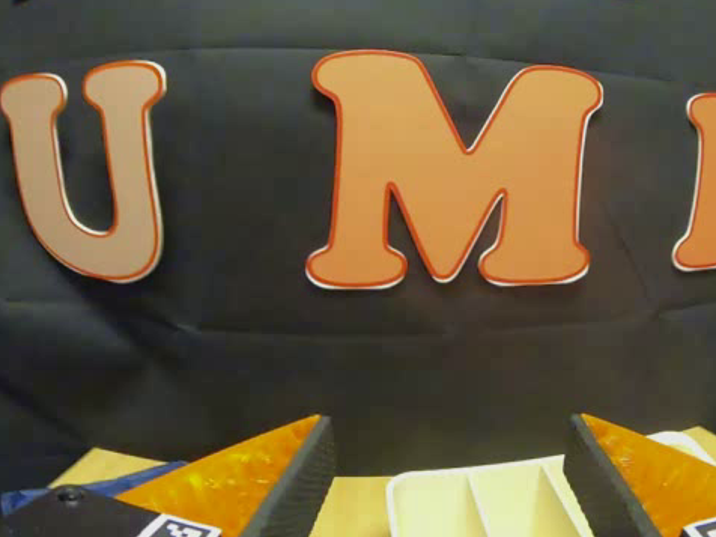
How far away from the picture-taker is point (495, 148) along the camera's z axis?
488 mm

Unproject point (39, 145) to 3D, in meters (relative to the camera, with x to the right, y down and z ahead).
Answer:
(-0.407, -0.150, 0.490)

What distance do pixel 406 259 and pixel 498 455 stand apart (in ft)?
1.153

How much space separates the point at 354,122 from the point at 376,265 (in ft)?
0.581

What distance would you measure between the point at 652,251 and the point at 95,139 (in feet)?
2.325

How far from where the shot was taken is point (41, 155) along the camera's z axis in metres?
0.494

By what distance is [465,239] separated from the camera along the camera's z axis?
0.514m

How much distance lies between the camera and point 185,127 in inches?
19.18

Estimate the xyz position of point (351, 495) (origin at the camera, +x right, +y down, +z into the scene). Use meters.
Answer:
(-0.021, 0.336, 0.563)

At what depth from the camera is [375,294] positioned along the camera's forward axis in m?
0.548

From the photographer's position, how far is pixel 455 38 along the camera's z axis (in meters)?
0.455

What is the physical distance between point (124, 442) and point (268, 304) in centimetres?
34.7

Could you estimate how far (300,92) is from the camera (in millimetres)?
479

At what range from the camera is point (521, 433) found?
1.983 ft

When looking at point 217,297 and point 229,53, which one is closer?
point 229,53

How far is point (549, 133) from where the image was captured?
0.485 metres

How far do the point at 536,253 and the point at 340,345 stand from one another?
0.259 m

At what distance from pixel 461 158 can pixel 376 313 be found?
0.222 metres

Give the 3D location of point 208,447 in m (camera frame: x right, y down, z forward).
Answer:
(-0.214, 0.285, 0.609)

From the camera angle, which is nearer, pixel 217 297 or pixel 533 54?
pixel 533 54
